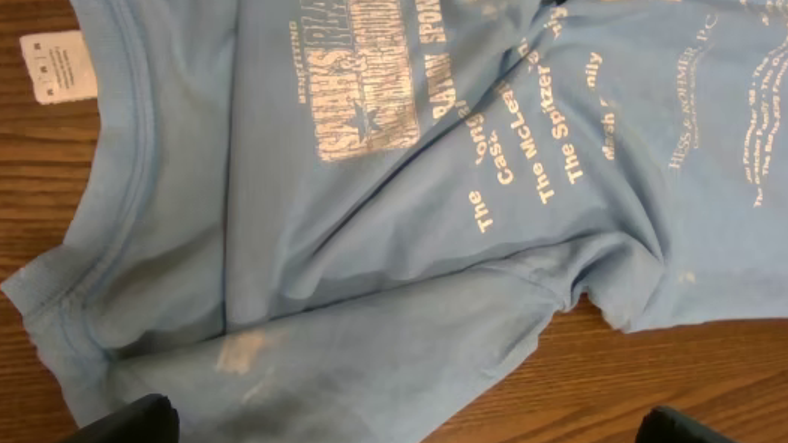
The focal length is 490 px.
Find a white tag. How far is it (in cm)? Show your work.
Position in the image: (54, 50)
Edges: (51, 33), (68, 100)
Apparent span = √((68 - 51)² + (100 - 33)²) = 69 px
Physical span ≈ 2.6 cm
Depth = focal length × physical span / apparent span = 490 × 2.6 / 69 = 18.5 cm
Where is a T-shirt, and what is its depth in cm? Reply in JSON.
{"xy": [414, 159], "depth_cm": 24.1}
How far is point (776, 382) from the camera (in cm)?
33.2
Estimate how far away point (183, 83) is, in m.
0.207
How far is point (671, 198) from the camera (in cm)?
28.5
